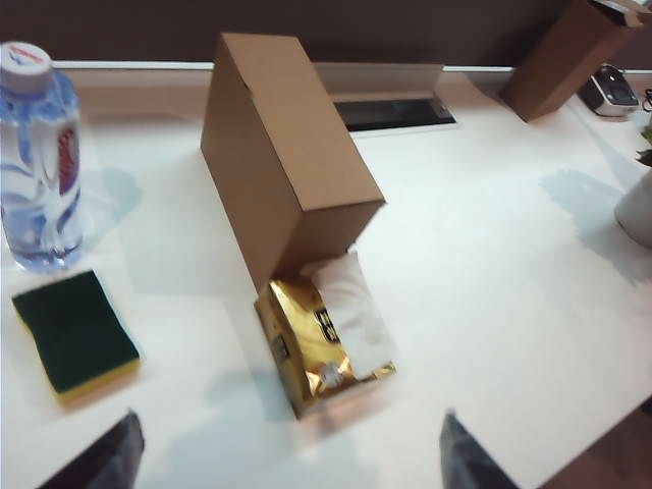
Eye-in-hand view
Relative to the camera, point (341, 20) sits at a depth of 72.5 centimeters.
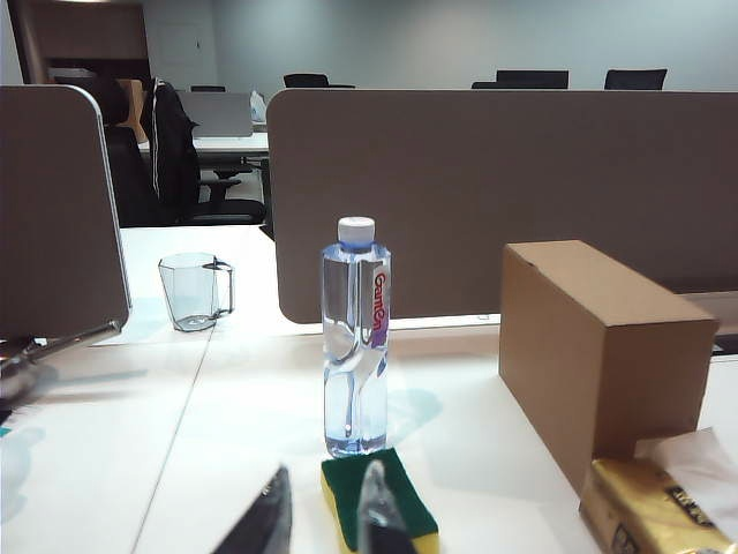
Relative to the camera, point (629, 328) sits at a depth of 39.8 centimeters.
